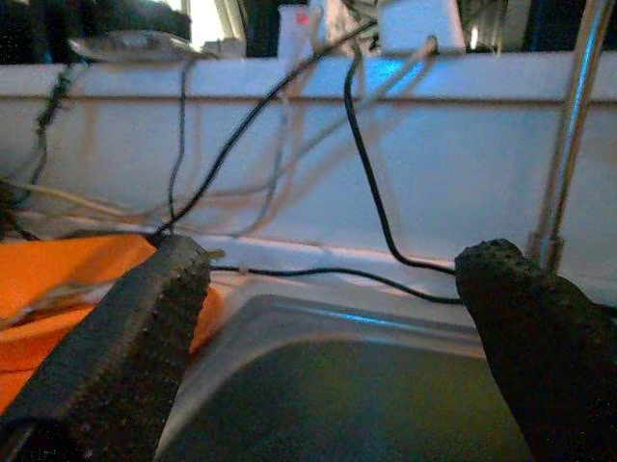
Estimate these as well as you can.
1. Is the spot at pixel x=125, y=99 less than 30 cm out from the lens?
No.
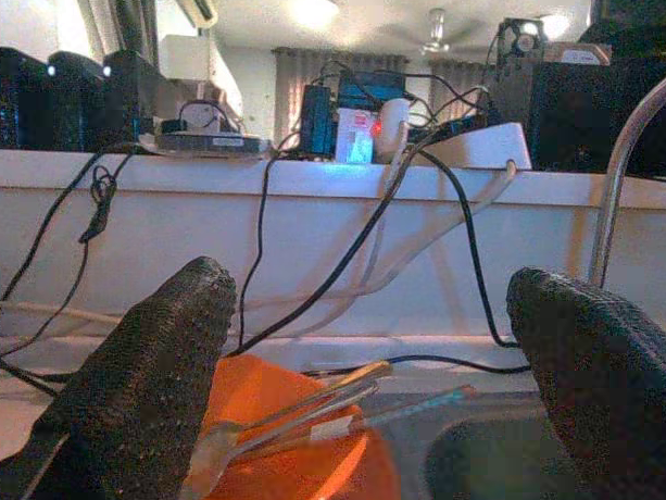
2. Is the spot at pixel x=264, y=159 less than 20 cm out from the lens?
No.
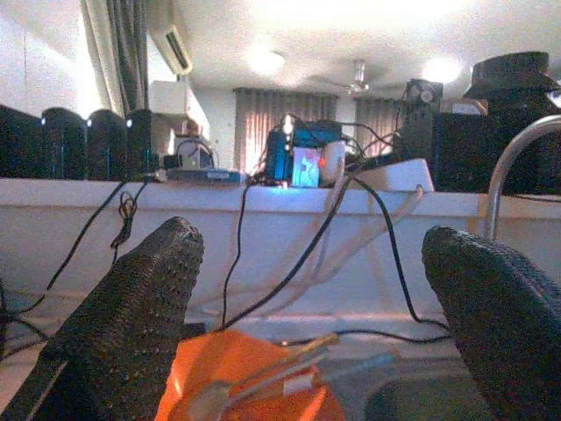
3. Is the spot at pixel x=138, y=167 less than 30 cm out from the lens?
No.
